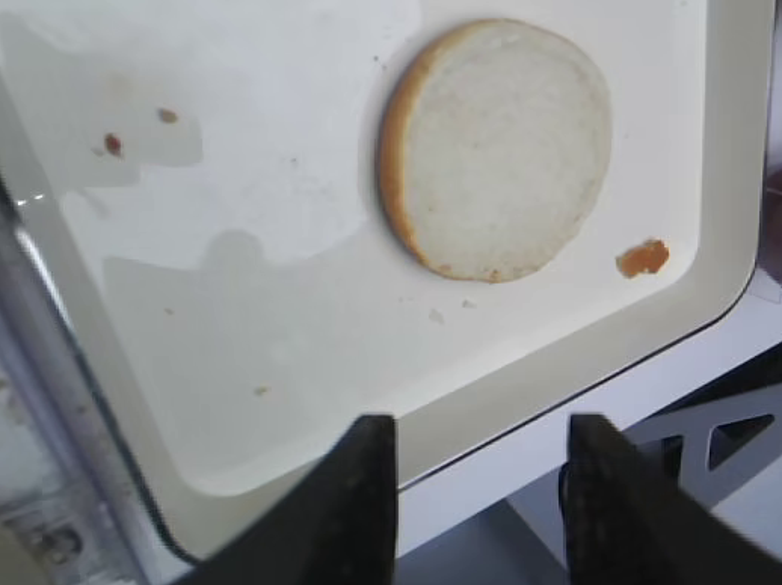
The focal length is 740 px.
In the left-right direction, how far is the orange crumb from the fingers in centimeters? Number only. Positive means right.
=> +7.0
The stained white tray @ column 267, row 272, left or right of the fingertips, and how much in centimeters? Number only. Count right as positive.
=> -6.3
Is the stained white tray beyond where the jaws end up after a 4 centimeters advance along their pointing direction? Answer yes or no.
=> yes
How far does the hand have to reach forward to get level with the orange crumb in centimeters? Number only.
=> 19.2
